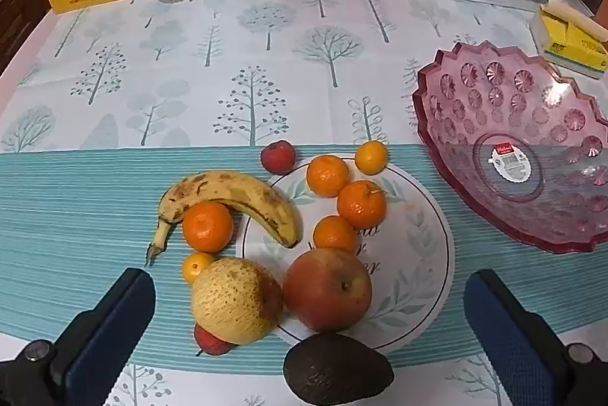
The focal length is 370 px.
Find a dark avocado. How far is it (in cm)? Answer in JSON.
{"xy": [337, 370], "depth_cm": 22.4}
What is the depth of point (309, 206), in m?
0.354
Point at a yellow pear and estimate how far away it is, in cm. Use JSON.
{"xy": [236, 308], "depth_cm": 23.3}
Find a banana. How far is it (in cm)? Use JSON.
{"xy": [234, 196], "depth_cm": 33.0}
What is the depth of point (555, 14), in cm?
47.1
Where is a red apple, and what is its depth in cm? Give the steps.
Location: (328, 290)
Edge pixels: (282, 290), (372, 290)
Apparent size = 372 − 282 = 90 px
True size ≈ 6.7 cm
Distance = focal length × true size / apparent size = 370 × 6.7 / 90 = 27.5 cm
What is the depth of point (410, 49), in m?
0.491
